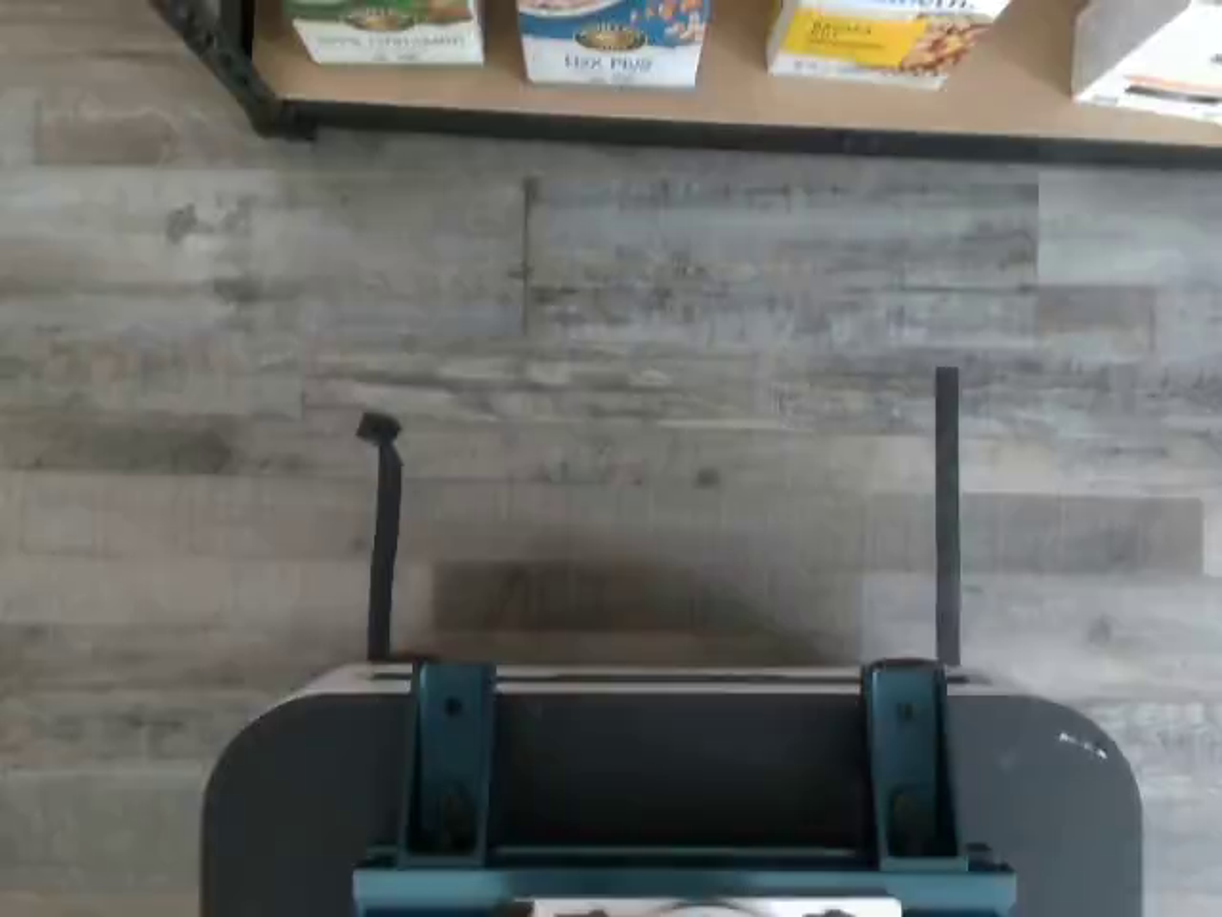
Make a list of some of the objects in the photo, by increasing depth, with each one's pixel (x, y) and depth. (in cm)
white cardboard box: [1154, 56]; 78.9 cm
black tape strip: [380, 430]; 94.5 cm
black tape strip: [948, 384]; 94.9 cm

